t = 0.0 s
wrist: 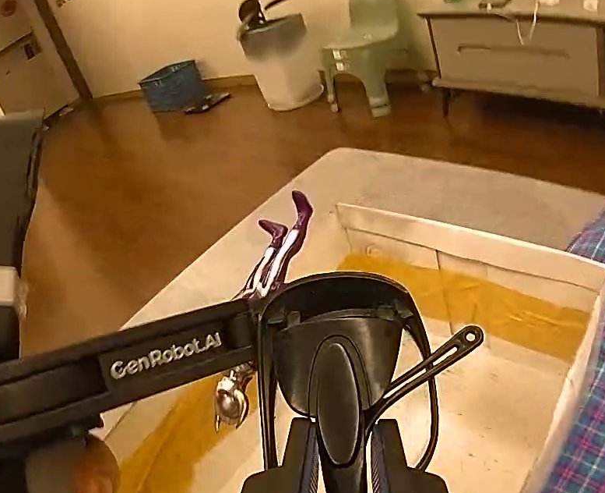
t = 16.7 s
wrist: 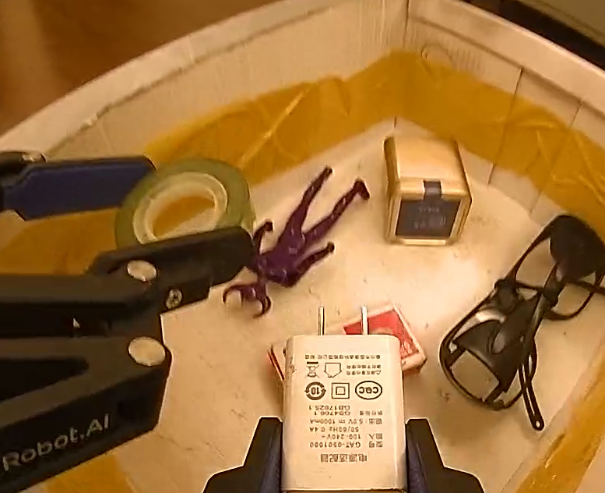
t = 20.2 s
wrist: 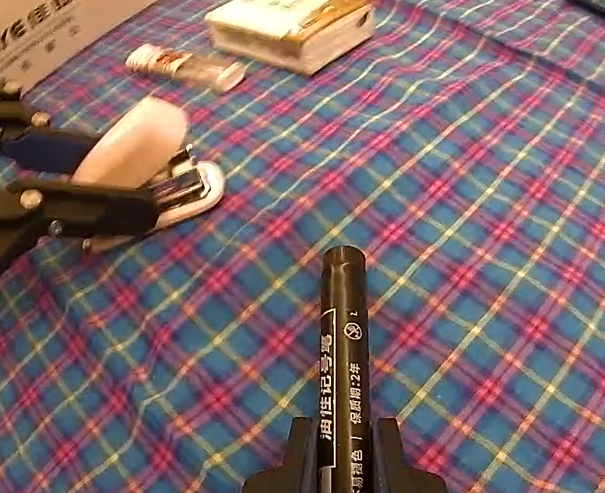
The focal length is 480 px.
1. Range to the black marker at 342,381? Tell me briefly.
Roughly 12 cm.
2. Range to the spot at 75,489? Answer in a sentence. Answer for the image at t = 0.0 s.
The depth is 13 cm.
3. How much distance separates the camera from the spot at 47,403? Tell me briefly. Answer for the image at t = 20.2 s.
14 cm from the camera.
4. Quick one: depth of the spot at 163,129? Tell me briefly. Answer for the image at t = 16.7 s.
Close to 21 cm.
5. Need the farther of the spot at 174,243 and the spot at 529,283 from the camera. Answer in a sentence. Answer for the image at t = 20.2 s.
The more distant is the spot at 174,243.
